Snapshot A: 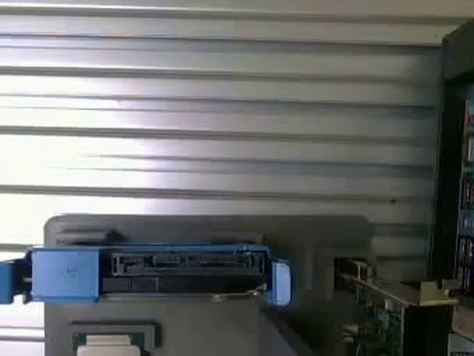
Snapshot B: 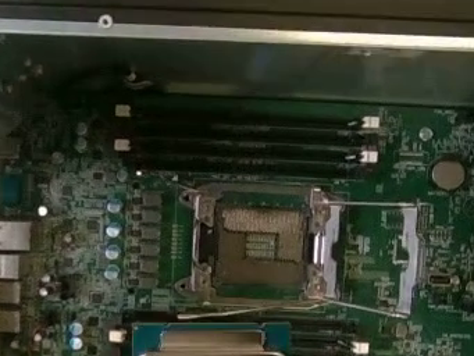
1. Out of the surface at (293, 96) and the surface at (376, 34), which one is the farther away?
The surface at (293, 96), by depth.
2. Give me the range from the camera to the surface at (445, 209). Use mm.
Estimated at 365 mm.
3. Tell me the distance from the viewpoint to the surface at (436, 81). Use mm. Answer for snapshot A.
391 mm, roughly.
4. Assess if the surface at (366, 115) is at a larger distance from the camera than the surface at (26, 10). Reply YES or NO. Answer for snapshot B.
YES.
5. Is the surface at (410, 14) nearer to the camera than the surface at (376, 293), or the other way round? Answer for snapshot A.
It's the surface at (376, 293).
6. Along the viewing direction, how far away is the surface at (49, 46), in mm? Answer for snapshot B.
It's 218 mm away.
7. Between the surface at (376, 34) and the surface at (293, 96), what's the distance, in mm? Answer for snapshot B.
143 mm or so.
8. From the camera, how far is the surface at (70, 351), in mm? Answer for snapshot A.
It's roughly 346 mm from the lens.
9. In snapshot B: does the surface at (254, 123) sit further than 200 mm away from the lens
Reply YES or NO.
YES.
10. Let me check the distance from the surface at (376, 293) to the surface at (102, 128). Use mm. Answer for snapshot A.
The distance is about 202 mm.
